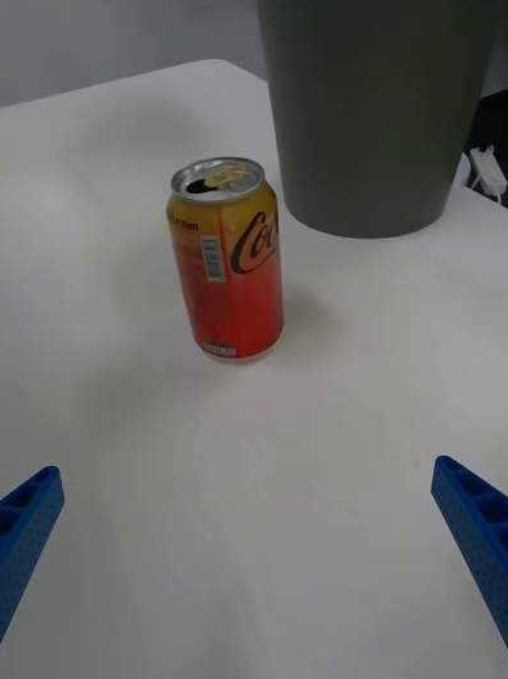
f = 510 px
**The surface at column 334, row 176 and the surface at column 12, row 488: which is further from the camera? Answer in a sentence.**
Of the surface at column 334, row 176 and the surface at column 12, row 488, the one sitting further away is the surface at column 334, row 176.

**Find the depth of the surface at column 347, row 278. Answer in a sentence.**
Seen from the camera, the surface at column 347, row 278 lies at a depth of 412 mm.

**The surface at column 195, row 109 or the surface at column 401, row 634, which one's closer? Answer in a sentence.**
Weighing the surface at column 401, row 634 against the surface at column 195, row 109 for camera distance, the nearer is the surface at column 401, row 634.

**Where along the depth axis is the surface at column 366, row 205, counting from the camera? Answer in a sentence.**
The z-distance from the camera to the surface at column 366, row 205 is 428 mm.

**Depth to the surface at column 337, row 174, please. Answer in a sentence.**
The surface at column 337, row 174 is at a depth of 415 mm.

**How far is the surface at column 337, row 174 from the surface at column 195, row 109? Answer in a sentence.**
The surface at column 337, row 174 and the surface at column 195, row 109 sit about 407 mm from each other.

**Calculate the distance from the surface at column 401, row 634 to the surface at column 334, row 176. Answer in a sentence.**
From the surface at column 401, row 634 to the surface at column 334, row 176 it is 328 mm.

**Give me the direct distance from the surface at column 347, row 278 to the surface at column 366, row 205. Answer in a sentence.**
The segment joining the surface at column 347, row 278 and the surface at column 366, row 205 has a length of 68 mm.

